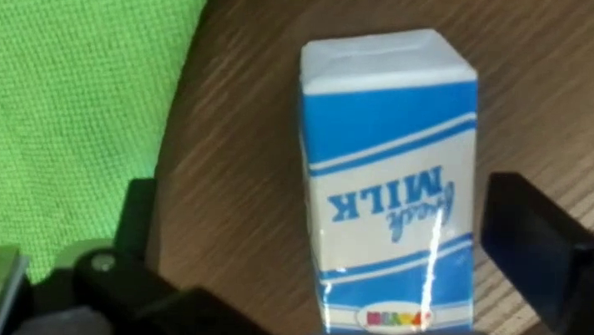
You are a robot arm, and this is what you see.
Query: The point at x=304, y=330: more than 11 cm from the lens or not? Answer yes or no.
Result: Yes.
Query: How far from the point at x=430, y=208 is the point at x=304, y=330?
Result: Approximately 8.7 cm.
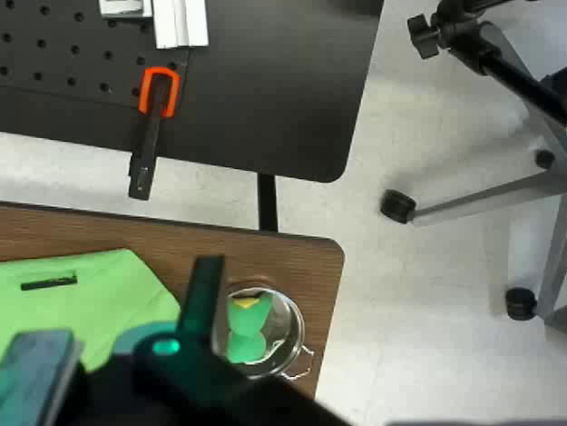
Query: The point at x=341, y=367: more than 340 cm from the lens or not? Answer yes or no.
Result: No.
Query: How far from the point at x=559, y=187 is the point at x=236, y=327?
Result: Approximately 78.1 cm.
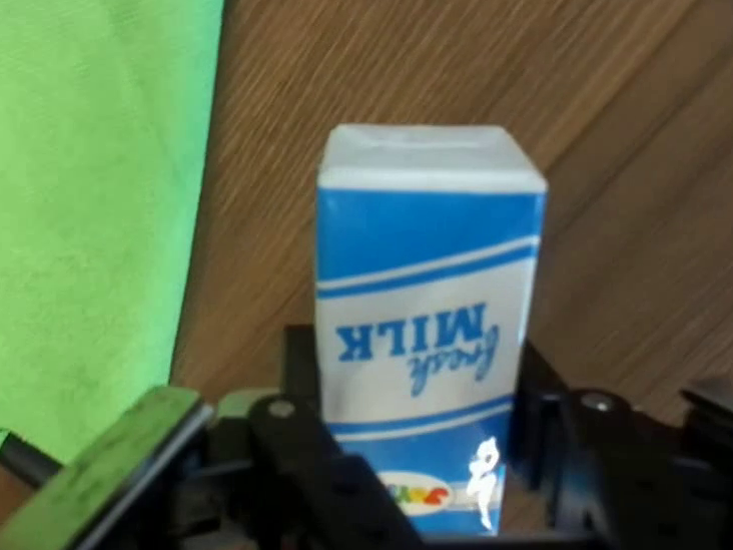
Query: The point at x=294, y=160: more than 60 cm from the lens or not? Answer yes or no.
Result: No.
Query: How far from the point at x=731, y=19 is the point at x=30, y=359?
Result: Approximately 28.6 cm.
